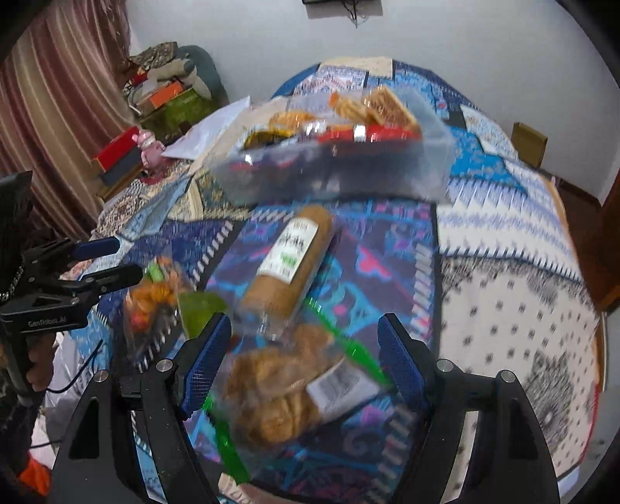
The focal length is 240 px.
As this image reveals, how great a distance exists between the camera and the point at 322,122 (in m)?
0.23

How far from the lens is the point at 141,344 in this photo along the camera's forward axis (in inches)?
6.99

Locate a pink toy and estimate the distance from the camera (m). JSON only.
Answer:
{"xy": [149, 145], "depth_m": 0.844}

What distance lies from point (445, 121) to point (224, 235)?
18.47 inches

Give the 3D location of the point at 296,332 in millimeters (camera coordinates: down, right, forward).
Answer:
(46, -4, 143)

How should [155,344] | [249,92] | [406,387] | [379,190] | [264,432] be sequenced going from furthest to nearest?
[249,92], [379,190], [155,344], [264,432], [406,387]

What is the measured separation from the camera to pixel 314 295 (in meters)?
0.18

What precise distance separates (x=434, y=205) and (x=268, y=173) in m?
0.18

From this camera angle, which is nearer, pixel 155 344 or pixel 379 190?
pixel 155 344

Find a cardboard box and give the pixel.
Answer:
(529, 144)

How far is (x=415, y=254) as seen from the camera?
18.6cm

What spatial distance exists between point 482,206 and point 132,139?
4.216 feet

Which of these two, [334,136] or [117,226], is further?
[117,226]

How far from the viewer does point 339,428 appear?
116 mm

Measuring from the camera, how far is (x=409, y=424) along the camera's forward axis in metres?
0.11

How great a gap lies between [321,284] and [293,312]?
0.135 ft

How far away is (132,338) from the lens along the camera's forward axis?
0.18 meters

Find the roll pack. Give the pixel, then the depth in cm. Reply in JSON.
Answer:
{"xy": [295, 256], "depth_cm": 16.4}

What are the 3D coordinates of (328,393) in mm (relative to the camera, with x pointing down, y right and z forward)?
(67, 13, 104)

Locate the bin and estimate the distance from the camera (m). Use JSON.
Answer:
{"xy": [329, 182], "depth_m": 0.236}

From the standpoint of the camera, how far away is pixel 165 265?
0.20m
